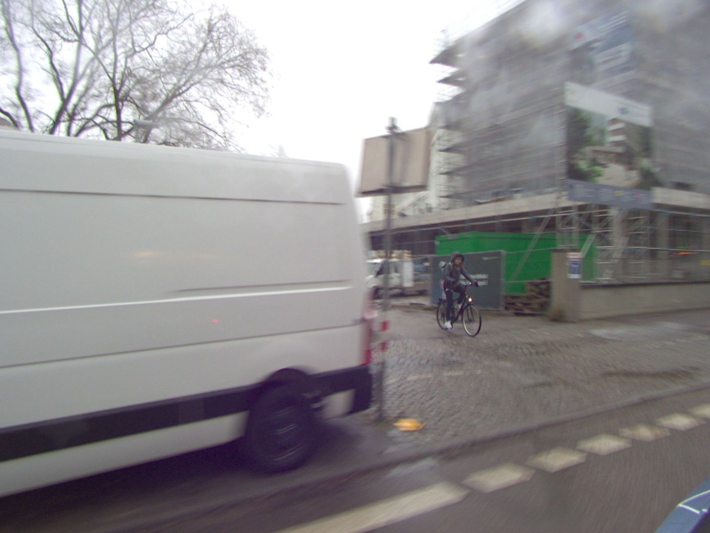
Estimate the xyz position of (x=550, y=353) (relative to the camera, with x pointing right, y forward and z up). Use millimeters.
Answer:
(3533, 9367, -1531)

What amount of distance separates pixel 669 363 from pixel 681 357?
762mm

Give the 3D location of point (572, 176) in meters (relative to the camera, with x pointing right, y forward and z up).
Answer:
(6.36, 15.21, 2.58)

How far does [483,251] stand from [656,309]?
5590 mm

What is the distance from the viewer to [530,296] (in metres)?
15.9

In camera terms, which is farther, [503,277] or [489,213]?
[489,213]

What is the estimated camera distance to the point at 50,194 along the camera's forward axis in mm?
2841

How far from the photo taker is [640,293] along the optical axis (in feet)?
53.1

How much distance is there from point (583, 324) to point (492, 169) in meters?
30.2

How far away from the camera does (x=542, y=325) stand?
12.8 metres

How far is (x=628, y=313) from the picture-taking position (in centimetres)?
1570

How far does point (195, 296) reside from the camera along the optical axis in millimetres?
3310

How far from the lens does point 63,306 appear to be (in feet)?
9.14

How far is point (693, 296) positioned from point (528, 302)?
21.0 feet

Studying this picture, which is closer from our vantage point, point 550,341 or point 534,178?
point 550,341

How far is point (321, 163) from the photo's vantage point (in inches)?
162

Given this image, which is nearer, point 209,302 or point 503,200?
point 209,302

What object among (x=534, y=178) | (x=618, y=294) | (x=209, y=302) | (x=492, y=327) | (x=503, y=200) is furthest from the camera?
(x=534, y=178)

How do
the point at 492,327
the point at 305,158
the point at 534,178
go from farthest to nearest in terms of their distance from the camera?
the point at 534,178 → the point at 492,327 → the point at 305,158

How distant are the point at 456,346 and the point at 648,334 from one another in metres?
5.29

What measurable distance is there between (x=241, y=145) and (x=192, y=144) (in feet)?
1.55

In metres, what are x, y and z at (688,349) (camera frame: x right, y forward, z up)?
(6.37, 10.18, -1.54)

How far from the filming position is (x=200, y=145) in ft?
11.3
